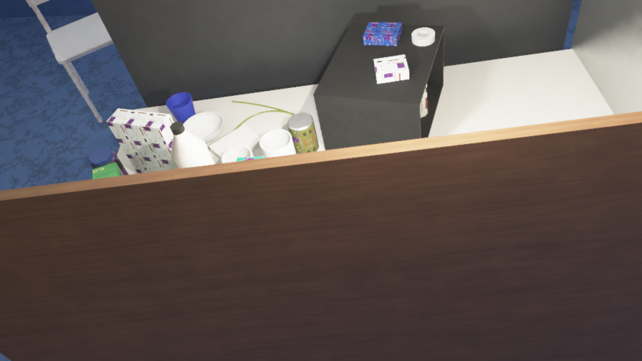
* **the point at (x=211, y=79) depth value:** 1.82 m
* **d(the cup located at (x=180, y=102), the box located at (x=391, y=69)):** 0.74 m
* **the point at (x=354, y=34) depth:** 1.49 m
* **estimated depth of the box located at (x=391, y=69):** 1.29 m
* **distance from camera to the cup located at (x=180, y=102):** 1.67 m
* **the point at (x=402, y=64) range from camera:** 1.30 m
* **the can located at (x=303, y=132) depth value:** 1.40 m
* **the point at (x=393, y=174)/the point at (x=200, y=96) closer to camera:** the point at (x=393, y=174)
